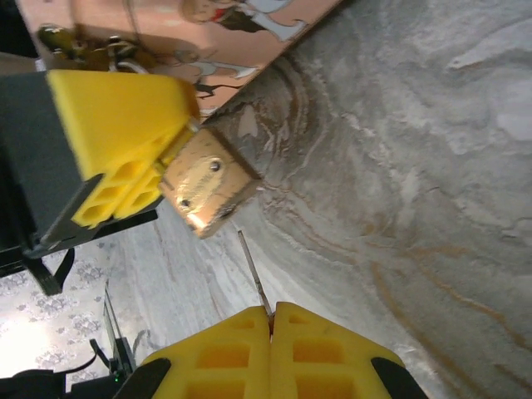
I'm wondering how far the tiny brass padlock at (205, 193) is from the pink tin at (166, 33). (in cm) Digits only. 5.6
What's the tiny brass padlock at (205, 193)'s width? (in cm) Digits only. 2.9
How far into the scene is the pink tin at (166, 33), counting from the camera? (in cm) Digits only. 10.9
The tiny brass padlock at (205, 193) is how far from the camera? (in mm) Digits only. 106
